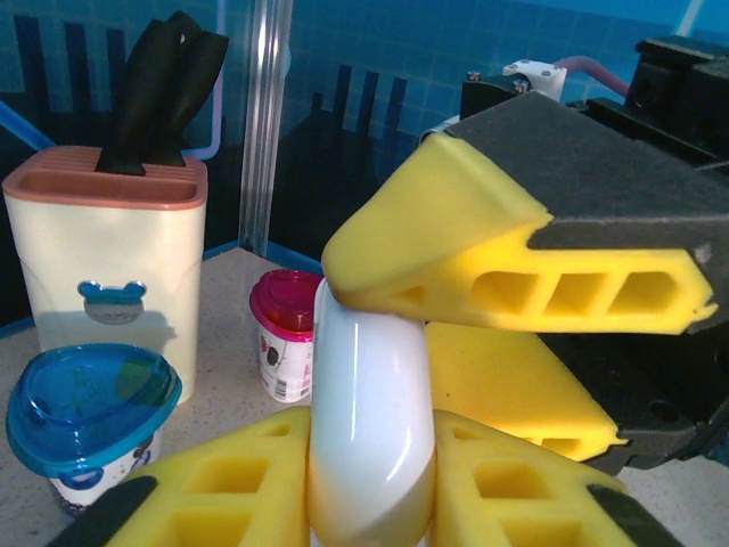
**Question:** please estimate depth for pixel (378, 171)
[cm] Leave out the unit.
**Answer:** 64.8

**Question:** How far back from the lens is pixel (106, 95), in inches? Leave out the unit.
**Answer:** 19.3

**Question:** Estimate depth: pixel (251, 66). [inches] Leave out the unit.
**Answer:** 25.5

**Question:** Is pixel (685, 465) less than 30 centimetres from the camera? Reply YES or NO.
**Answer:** NO.

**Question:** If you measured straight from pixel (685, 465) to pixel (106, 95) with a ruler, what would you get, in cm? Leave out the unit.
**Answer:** 74.7

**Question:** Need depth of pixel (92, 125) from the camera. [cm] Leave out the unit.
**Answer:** 49.1

